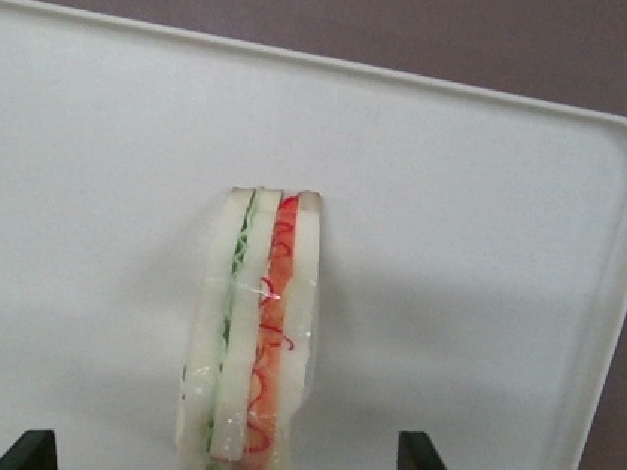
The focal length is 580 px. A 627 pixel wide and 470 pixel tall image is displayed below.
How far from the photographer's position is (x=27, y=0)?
27.8 cm

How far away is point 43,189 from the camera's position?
0.292 m

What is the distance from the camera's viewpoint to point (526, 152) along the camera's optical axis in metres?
0.302

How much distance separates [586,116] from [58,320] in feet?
0.962

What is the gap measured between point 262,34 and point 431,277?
0.151 metres

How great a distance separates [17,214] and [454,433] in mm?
265

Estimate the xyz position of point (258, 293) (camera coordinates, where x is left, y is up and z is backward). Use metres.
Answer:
(0.023, -0.025, -0.239)

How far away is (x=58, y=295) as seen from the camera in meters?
0.300

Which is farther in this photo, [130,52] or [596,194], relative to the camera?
[596,194]

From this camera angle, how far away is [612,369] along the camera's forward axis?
12.67 inches

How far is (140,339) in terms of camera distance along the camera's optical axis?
1.003 feet

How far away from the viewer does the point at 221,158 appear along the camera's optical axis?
295 mm

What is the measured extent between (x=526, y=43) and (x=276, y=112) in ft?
0.421

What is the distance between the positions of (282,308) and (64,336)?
14.1 cm

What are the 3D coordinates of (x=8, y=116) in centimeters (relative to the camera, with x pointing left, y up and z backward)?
(15.6, 6.1, -28.6)

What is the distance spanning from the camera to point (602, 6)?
0.295 m

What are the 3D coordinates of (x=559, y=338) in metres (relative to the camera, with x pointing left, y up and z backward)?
(-0.131, -0.056, -0.317)

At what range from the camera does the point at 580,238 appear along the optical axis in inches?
12.20

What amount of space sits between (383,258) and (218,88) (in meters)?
0.121

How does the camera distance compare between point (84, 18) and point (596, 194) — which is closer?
point (84, 18)
